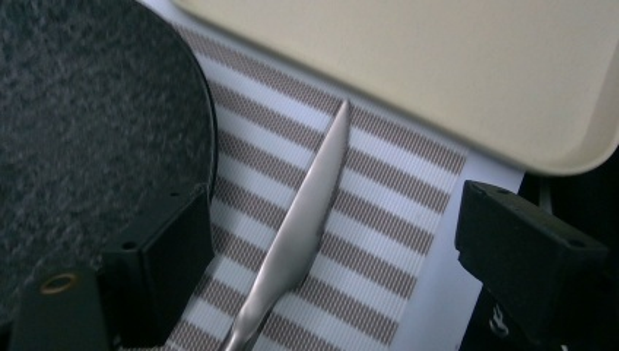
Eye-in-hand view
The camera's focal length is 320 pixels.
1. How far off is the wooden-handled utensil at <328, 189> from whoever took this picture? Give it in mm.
Not in this picture
